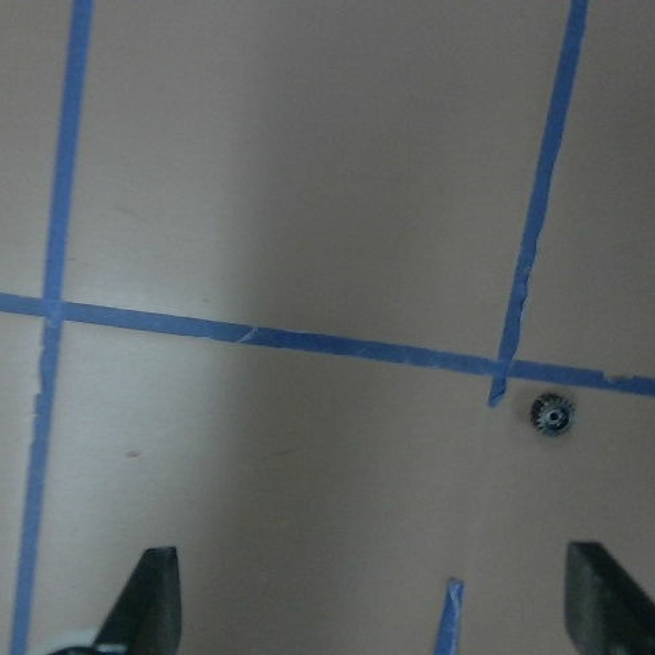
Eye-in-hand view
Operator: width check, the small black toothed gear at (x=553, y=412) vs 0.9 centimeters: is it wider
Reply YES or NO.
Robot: YES
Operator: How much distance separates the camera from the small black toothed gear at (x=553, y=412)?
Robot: roughly 34.0 centimeters
